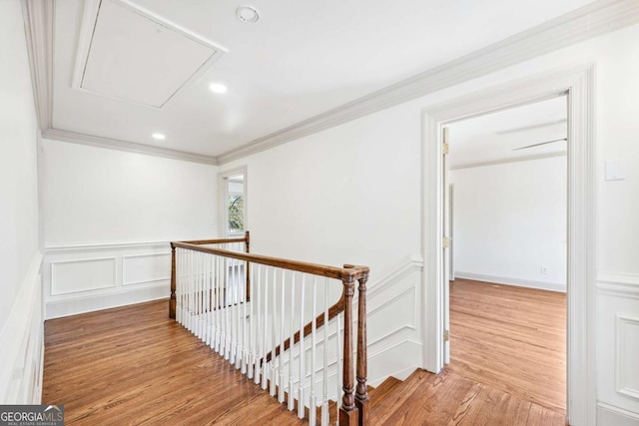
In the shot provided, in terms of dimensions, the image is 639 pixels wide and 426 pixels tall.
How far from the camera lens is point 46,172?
139 inches

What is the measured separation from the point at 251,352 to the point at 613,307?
2365mm

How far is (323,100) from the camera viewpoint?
2.76m

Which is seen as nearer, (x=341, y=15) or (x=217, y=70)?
(x=341, y=15)

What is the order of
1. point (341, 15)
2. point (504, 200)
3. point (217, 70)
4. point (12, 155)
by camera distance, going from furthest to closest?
point (504, 200) → point (217, 70) → point (341, 15) → point (12, 155)

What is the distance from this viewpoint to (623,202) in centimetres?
149

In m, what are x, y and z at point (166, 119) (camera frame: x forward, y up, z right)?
(3.25, 1.13, -1.84)

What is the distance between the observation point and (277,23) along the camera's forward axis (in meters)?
1.68

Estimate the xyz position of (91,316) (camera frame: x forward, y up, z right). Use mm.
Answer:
(3596, -1380, -3031)

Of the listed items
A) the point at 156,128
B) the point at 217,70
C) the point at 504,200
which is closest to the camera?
the point at 217,70

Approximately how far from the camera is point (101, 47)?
6.19 feet

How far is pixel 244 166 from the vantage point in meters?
4.53

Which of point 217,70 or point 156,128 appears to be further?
point 156,128

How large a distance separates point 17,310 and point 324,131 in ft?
9.26

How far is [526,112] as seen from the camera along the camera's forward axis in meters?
2.87

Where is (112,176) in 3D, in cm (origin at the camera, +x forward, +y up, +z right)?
(405, 55, -310)

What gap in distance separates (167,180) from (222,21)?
3.57 metres

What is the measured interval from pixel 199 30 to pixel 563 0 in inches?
83.8

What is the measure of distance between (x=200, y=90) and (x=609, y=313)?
339 centimetres

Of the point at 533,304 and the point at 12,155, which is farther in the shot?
the point at 533,304

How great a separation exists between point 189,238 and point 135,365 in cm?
270

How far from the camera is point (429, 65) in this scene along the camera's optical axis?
213 centimetres

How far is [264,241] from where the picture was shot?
4.11m
